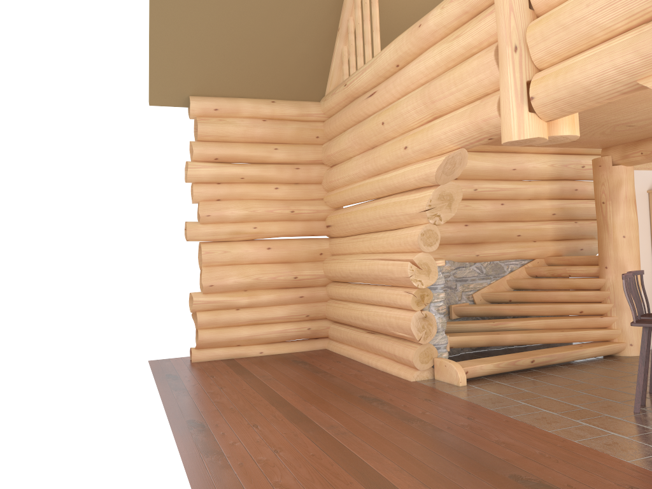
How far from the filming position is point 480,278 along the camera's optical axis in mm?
9088

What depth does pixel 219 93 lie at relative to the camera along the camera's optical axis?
9.46m

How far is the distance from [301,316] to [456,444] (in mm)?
5371

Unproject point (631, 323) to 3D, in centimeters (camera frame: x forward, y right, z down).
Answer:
(539, 292, 76)

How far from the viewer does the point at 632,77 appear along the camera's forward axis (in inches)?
161

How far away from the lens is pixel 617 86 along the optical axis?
13.9 feet

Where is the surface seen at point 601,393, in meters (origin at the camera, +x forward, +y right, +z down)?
(6.13, 2.99, 1.62)

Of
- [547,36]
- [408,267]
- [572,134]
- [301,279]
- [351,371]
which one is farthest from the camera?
[301,279]

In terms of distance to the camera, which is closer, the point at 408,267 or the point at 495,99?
the point at 495,99

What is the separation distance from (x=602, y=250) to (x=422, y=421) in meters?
4.62

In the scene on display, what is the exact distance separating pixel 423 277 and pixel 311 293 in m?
3.16

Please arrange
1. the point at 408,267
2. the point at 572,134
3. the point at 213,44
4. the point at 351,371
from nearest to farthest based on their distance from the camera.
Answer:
the point at 572,134
the point at 408,267
the point at 351,371
the point at 213,44

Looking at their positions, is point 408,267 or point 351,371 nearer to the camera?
point 408,267

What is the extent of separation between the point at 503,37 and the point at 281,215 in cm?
536

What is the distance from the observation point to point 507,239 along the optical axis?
915 centimetres

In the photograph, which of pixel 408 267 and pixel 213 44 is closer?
pixel 408 267

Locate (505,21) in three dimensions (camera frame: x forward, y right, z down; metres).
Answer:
(5.14, 1.63, -2.02)

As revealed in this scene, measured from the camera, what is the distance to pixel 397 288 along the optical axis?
7.68 meters

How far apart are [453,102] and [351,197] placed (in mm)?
3036

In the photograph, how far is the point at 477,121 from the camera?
225 inches

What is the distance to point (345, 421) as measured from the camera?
18.1 feet

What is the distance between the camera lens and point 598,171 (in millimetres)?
8374

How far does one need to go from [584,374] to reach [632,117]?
10.4 ft
